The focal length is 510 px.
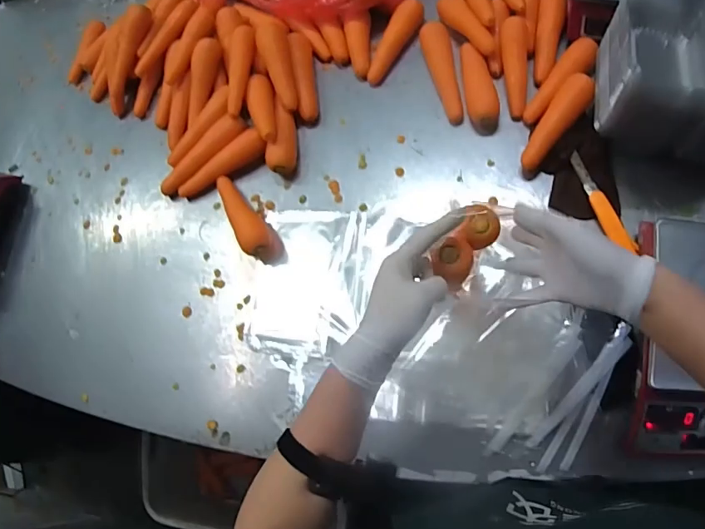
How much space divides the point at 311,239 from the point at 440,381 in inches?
11.10

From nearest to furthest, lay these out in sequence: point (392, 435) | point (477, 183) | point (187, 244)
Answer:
point (392, 435)
point (477, 183)
point (187, 244)

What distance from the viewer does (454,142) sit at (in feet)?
2.548

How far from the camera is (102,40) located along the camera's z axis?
3.280 feet

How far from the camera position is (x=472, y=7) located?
2.535ft

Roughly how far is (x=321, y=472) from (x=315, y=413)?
53mm

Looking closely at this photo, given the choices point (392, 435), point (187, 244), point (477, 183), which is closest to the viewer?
point (392, 435)

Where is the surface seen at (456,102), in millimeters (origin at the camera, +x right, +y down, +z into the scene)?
(160, -258, 770)

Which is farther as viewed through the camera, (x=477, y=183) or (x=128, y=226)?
(x=128, y=226)

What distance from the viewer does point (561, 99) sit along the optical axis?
2.277 feet

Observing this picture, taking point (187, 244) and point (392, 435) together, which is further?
point (187, 244)

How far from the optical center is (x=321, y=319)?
71.6cm

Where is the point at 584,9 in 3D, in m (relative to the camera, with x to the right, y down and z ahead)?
(0.371, -0.425, 0.706)

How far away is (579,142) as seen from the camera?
2.267ft

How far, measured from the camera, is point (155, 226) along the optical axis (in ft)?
2.799

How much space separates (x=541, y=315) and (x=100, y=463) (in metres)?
1.297

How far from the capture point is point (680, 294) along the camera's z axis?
1.104ft

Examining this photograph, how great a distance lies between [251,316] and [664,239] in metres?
0.587

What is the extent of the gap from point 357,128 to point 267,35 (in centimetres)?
24.2

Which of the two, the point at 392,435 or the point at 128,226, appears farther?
the point at 128,226

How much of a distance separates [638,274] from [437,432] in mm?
375

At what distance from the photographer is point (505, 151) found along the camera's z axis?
75.4 cm

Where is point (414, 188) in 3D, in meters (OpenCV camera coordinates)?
(0.092, -0.114, 0.756)
